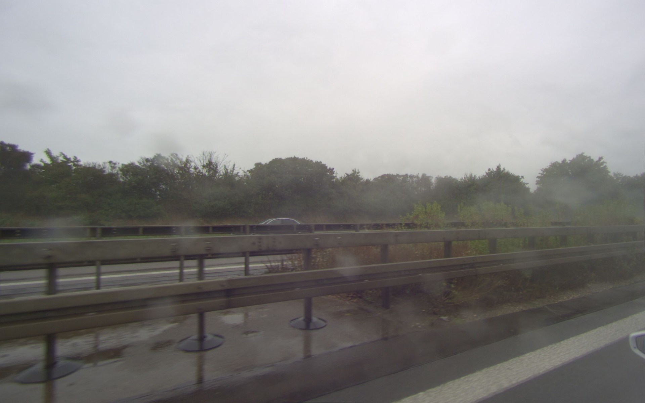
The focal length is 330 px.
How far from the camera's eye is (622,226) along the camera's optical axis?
353 inches

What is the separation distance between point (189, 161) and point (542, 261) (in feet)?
96.6

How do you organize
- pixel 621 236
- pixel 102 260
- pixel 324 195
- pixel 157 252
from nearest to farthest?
pixel 102 260, pixel 157 252, pixel 621 236, pixel 324 195

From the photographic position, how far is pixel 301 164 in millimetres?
32854

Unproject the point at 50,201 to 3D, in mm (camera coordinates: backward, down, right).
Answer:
(-22559, -151, -18704)

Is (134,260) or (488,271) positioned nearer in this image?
(134,260)

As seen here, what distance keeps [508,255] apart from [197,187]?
2715cm

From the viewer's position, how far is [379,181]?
128 feet

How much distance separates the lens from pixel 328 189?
33.9 meters

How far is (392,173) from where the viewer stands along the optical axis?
40980 millimetres

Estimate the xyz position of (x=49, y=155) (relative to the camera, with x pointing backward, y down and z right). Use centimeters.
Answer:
(-2579, -363, -2151)

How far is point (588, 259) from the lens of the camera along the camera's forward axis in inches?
313

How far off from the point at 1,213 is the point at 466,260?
27481 millimetres

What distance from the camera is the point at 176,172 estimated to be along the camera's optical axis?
28.9 m

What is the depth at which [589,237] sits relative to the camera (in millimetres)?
8474

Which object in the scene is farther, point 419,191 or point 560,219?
point 419,191

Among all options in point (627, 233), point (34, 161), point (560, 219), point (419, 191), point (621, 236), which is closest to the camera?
point (560, 219)

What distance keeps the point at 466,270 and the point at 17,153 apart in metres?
29.2

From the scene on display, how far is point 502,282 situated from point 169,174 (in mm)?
26842

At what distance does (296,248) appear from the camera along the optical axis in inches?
160

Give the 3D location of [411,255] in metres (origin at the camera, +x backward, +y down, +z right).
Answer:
(-6.10, 0.90, 1.59)

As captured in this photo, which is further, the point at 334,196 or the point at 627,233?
the point at 334,196

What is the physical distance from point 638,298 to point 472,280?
8.98 feet
